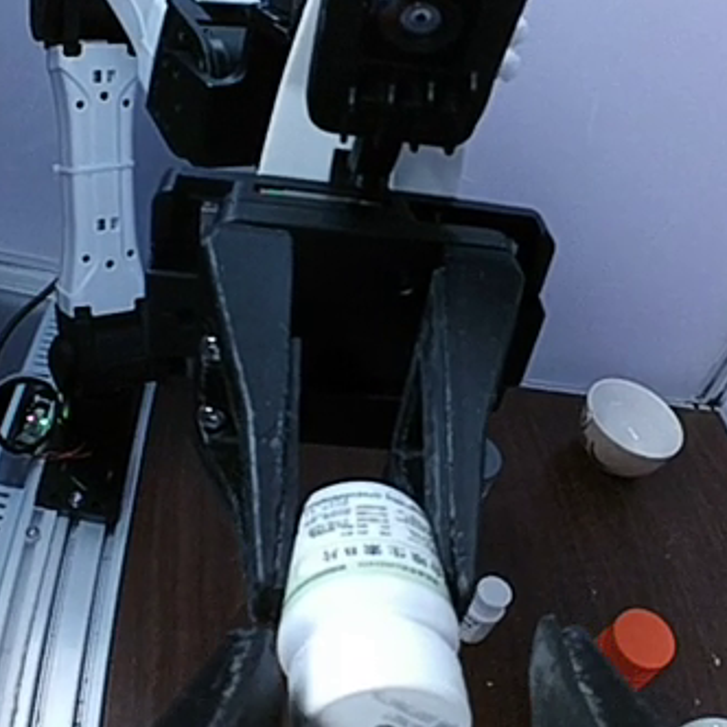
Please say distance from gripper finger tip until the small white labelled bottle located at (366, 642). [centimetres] 0.6 cm
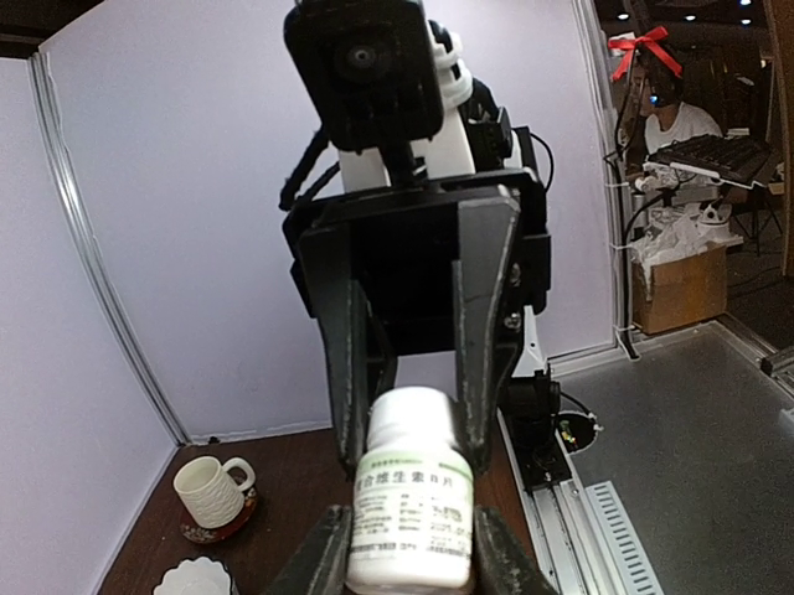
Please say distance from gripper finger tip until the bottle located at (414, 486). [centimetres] 1.7 cm
